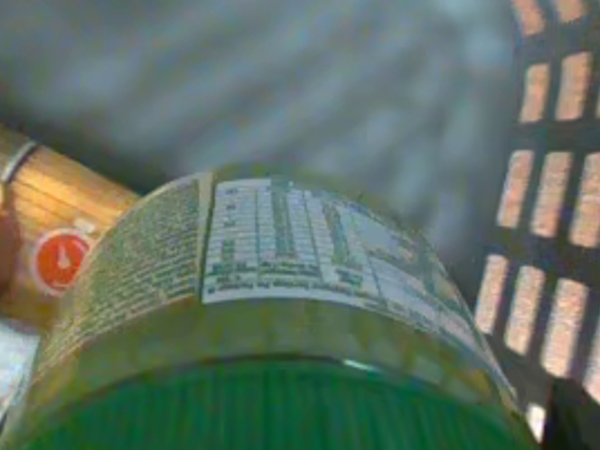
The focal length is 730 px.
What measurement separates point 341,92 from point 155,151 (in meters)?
0.073

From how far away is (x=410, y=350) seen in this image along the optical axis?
75mm

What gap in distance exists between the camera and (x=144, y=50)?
0.259 meters

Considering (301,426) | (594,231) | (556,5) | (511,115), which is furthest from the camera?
(511,115)

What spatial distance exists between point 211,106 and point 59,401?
20.2 cm

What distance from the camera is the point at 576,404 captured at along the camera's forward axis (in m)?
0.081

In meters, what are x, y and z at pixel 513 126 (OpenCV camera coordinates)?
(0.075, -0.035, 0.255)

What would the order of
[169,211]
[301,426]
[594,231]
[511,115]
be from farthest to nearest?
[511,115] → [594,231] → [169,211] → [301,426]

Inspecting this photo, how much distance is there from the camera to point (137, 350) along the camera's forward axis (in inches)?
2.89

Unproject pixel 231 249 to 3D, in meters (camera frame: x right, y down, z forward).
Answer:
(-0.008, 0.003, 0.086)

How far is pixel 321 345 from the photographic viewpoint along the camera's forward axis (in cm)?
7.1

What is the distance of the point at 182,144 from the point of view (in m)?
0.263

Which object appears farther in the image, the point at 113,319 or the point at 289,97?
the point at 289,97

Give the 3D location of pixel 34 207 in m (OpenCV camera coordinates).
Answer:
(-0.085, -0.006, 0.233)

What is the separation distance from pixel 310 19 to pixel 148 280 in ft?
0.664

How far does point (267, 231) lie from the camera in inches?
3.56

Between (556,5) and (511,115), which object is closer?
(556,5)

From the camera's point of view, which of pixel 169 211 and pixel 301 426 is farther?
pixel 169 211

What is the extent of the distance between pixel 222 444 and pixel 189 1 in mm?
224

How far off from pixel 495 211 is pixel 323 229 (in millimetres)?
176

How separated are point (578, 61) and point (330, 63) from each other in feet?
0.300

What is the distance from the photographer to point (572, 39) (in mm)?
222

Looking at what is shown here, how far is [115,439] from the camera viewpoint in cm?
6.5
